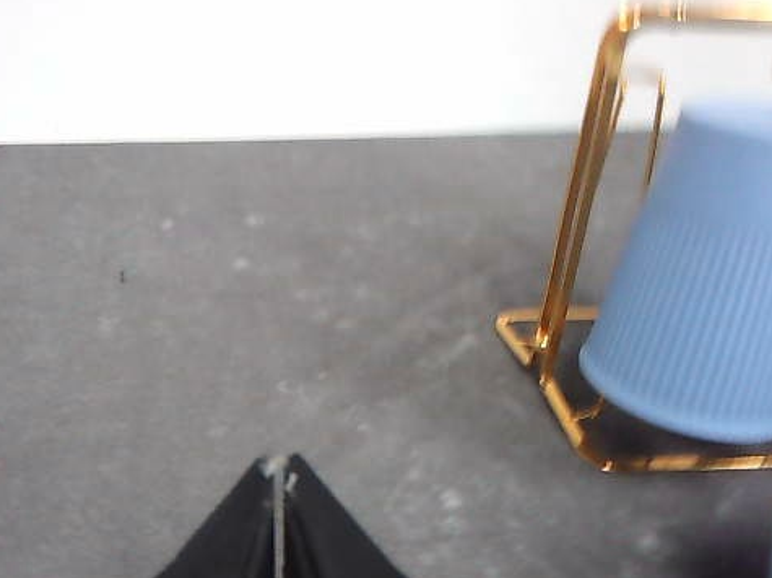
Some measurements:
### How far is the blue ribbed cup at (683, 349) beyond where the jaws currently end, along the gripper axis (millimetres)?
143 mm.

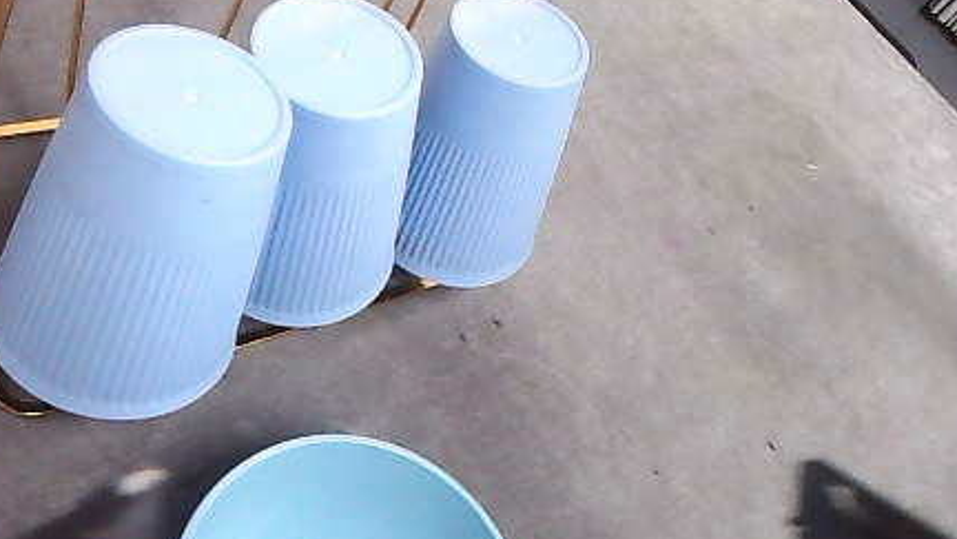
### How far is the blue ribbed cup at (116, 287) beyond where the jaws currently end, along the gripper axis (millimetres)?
164 mm.

